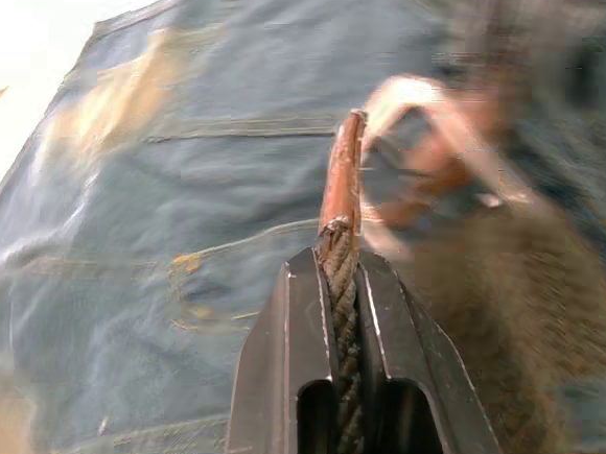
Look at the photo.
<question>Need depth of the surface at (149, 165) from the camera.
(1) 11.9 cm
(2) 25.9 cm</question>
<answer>2</answer>
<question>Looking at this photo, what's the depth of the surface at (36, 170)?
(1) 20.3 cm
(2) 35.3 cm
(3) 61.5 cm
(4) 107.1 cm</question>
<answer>2</answer>
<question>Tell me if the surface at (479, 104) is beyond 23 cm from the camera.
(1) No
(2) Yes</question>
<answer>1</answer>
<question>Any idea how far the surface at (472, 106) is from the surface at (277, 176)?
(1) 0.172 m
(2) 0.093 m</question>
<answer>2</answer>
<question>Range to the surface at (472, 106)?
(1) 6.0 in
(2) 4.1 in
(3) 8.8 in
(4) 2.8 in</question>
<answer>1</answer>
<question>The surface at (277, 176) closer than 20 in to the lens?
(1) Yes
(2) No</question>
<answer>1</answer>
